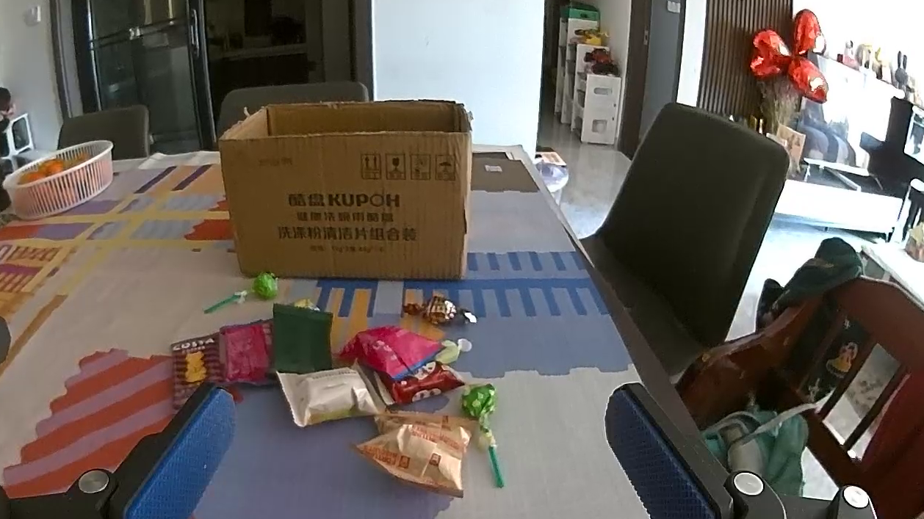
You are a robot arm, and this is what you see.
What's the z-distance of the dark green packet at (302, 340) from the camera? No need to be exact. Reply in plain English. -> The dark green packet at (302, 340) has a depth from the camera of 14 in.
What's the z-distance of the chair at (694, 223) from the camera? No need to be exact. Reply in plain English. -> The chair at (694, 223) has a depth from the camera of 28 in.
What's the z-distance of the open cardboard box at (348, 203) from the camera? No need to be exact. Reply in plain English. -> The open cardboard box at (348, 203) has a depth from the camera of 16 in.
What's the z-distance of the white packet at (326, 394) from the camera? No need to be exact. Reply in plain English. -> The white packet at (326, 394) has a depth from the camera of 11 in.
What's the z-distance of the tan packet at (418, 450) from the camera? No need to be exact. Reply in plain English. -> The tan packet at (418, 450) has a depth from the camera of 9 in.
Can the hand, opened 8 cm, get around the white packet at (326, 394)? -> yes
